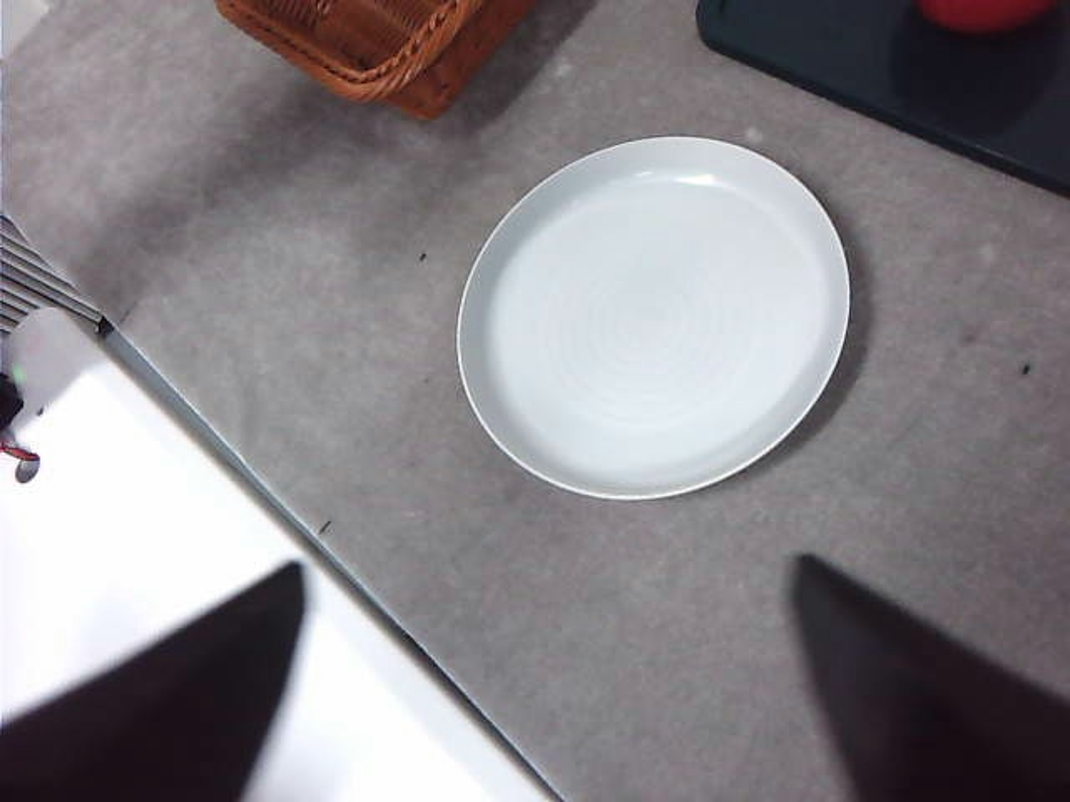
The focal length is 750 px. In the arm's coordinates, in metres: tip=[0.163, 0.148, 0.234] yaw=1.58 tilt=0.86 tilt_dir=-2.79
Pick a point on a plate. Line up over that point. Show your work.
Plate: pixel (652, 324)
Spot straight below the gripper: (734, 679)
Error right in the image: about -0.023 m
Error up in the image: about 0.159 m
Image right, in the arm's axes = (cos(yaw), sin(yaw)) = (cos(1.58), sin(1.58)) = (-0.009, 1.000)
Image up, in the arm's axes = (-sin(yaw), cos(yaw)) = (-1.000, -0.009)
Move = error right * image right + error up * image up = -0.023 * (-0.009, 1.000) + 0.159 * (-1.000, -0.009) = (-0.159, -0.024) m
Target = tip + move = (0.163, 0.148) + (-0.159, -0.024) = (0.004, 0.124) m
Length of the move = sqrt((-0.159)^2 + (-0.024)^2) = 0.161 m
Lined up before moving (within 0.02 m)? 0.161 >= 0.02, so no
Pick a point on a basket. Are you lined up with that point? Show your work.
Basket: pixel (410, 54)
Spot straight below the gripper: (734, 679)
Error right in the image: about -0.126 m
Error up in the image: about 0.299 m
Image right, in the arm's axes = (cos(yaw), sin(yaw)) = (cos(1.58), sin(1.58)) = (-0.009, 1.000)
Image up, in the arm's axes = (-sin(yaw), cos(yaw)) = (-1.000, -0.009)
Move = error right * image right + error up * image up = -0.126 * (-0.009, 1.000) + 0.299 * (-1.000, -0.009) = (-0.298, -0.129) m
Target = tip + move = (0.163, 0.148) + (-0.298, -0.129) = (-0.135, 0.019) m
Length of the move = sqrt((-0.298)^2 + (-0.129)^2) = 0.325 m
Lined up (within 0.02 m)? 0.325 >= 0.02, so no
